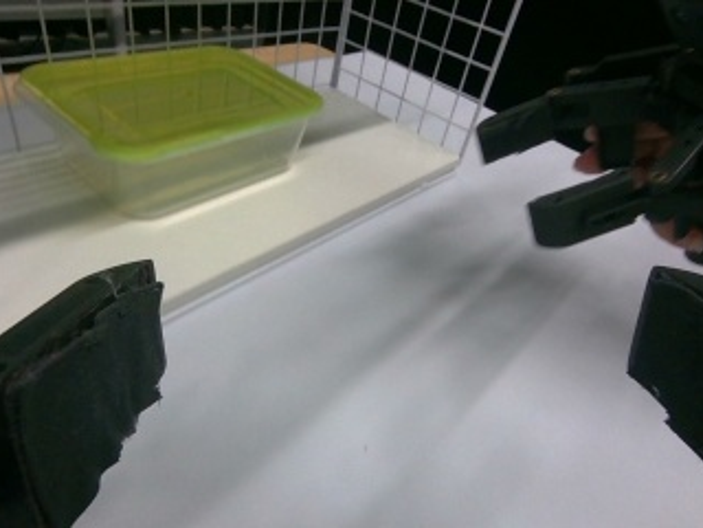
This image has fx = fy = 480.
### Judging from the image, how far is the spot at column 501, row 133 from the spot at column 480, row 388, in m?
0.137 m

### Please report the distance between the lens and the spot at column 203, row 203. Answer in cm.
28.5 cm

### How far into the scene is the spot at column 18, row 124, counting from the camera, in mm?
298 mm

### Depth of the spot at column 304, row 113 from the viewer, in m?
0.297 m

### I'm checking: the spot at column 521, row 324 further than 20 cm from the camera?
Yes

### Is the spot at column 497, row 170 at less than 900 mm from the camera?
Yes

